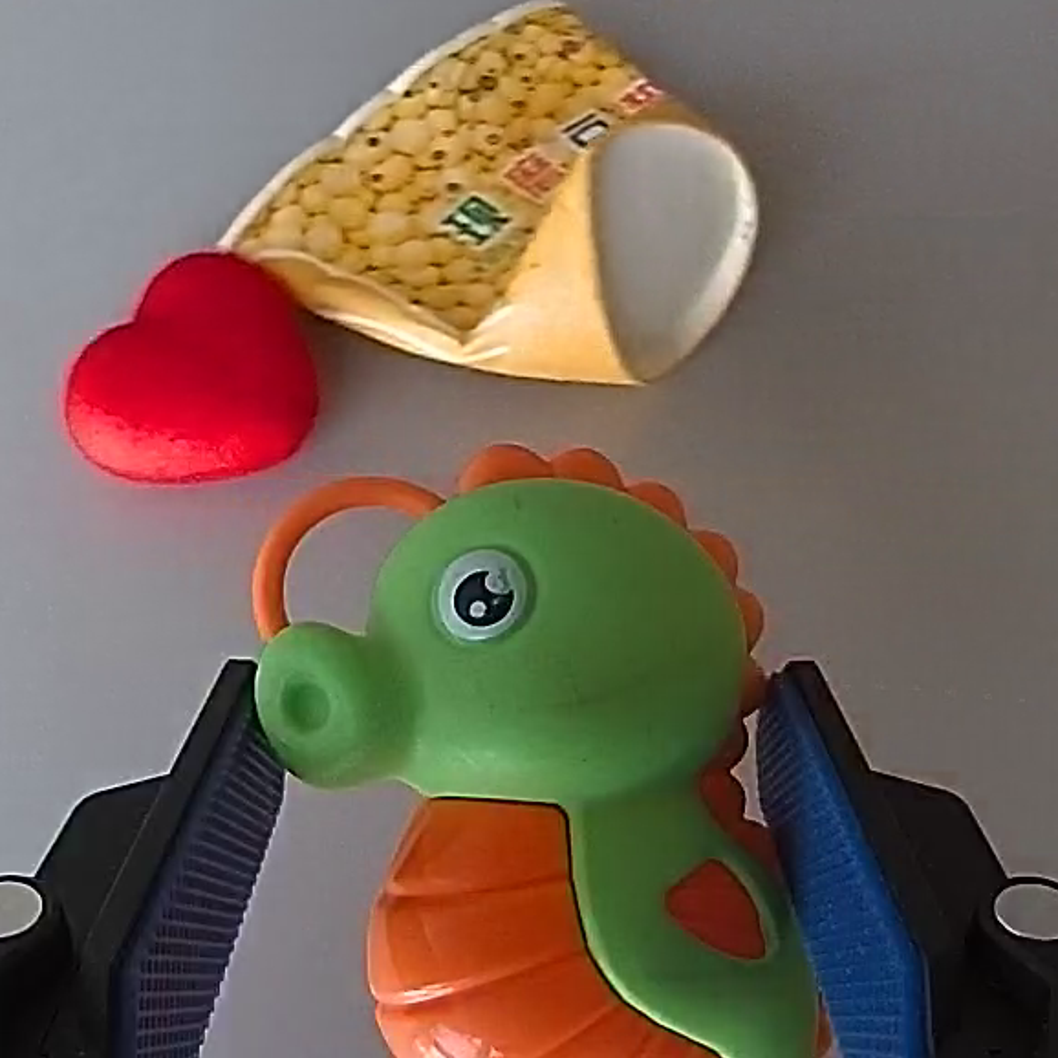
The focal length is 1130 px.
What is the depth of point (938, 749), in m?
0.186
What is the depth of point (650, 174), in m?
0.199
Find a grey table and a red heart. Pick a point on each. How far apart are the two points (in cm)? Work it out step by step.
Grey table: at (980, 374), depth ≈ 22.7 cm
Red heart: at (193, 374), depth ≈ 19.4 cm
Gap in the image plane ≈ 15.5 cm
Depth gap = 22.7 - 19.4 = 3.3 cm
Distance = √(gap in the image plane² + depth gap²) = √(15.5² + 3.3²) = 15.8 cm
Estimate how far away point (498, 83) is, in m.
0.241
